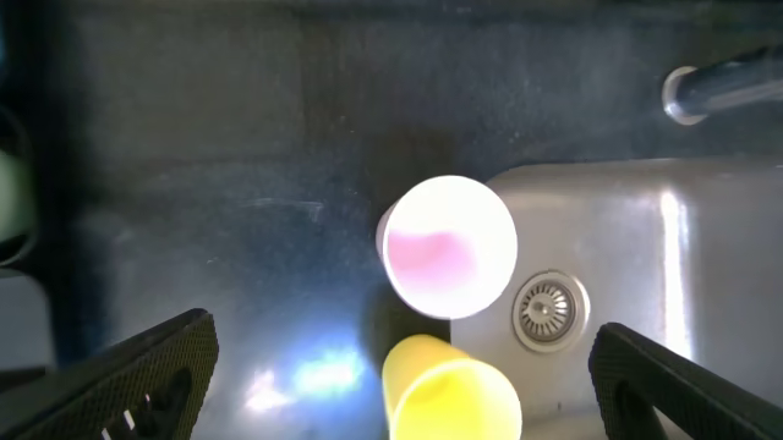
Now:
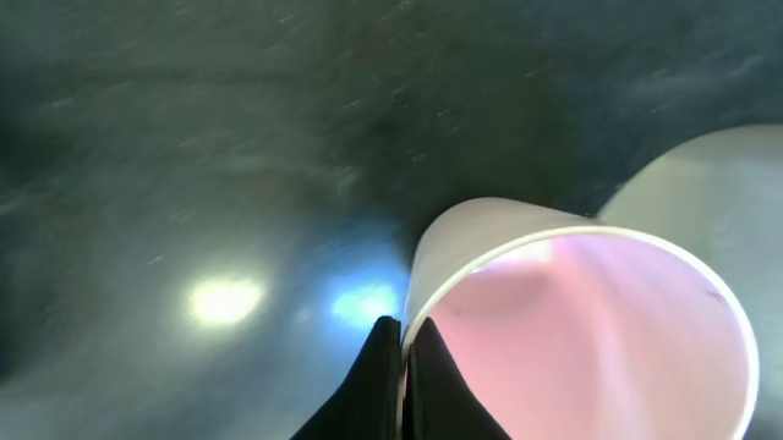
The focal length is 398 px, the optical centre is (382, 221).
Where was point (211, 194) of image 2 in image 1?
[240, 221]
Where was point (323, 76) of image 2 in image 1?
[301, 153]
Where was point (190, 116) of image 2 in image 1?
[229, 178]
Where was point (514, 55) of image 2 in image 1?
[400, 137]
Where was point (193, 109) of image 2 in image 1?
[231, 174]
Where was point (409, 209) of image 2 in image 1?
[353, 222]
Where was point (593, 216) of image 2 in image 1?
hidden
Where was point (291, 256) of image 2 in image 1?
[288, 254]
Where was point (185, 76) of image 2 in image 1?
[226, 157]
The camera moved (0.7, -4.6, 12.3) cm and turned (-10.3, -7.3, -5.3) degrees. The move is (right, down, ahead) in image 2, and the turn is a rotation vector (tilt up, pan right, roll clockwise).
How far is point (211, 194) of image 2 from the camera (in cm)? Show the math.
Same point in image 1: (240, 221)
Lens distortion: small
With the camera's turn undone = (240, 221) rotated by (10.3, 7.3, 5.3) degrees = (297, 139)
Disparity in x = 297 - 211 = 86 px
Pixels from centre = 297 - 382 = -85 px
Depth = (focal length · move right - pixels from centre · move ahead) / disparity = (398 · 0.7 - (-85) · 12.3) / 86 = (278.6 - (-1045.5)) / 86 = 1324.1 / 86 = 15.4 cm
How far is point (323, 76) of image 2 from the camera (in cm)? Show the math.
Same point in image 1: (301, 153)
Lens distortion: small
With the camera's turn undone = (301, 153) rotated by (10.3, 7.3, 5.3) degrees = (360, 73)
Disparity in x = 360 - 323 = 37 px
Pixels from centre = 360 - 382 = -22 px
Depth = (focal length · move right - pixels from centre · move ahead) / disparity = (398 · 0.7 - (-22) · 12.3) / 37 = (278.6 - (-270.6)) / 37 = 549.2 / 37 = 14.8 cm
